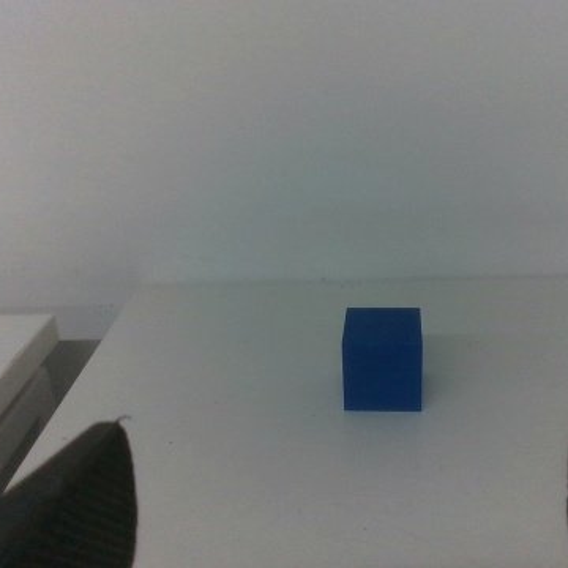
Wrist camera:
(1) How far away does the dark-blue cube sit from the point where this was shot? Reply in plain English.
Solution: Maybe 436 mm.
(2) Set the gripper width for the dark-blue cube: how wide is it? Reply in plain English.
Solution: My estimate is 48 mm.
